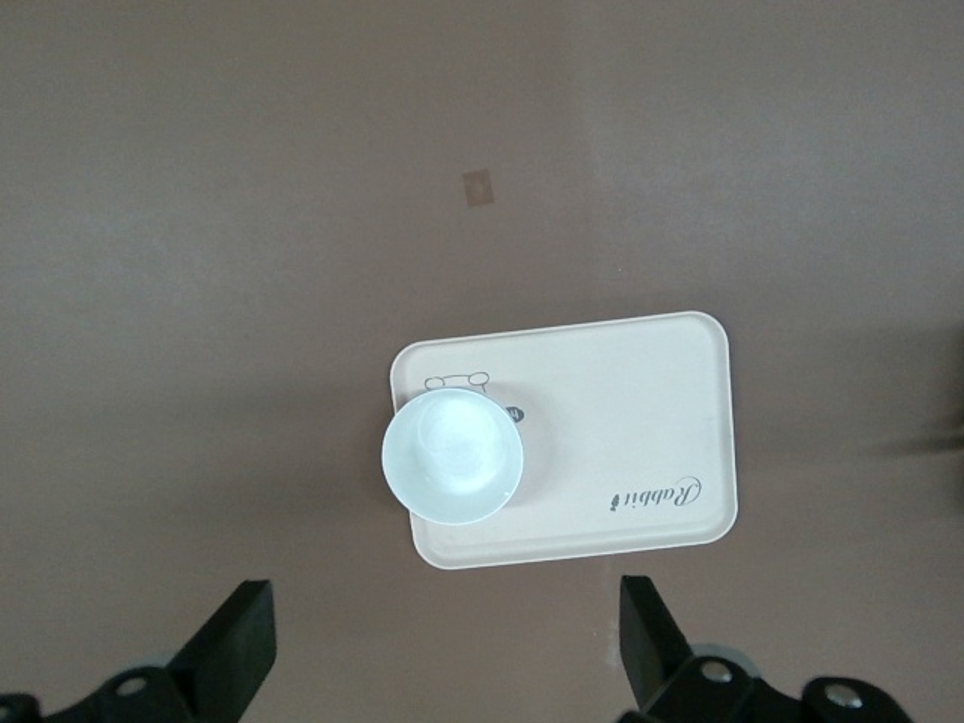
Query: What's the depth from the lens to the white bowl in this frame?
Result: Around 20.8 in
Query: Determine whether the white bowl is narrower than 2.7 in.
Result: Nope
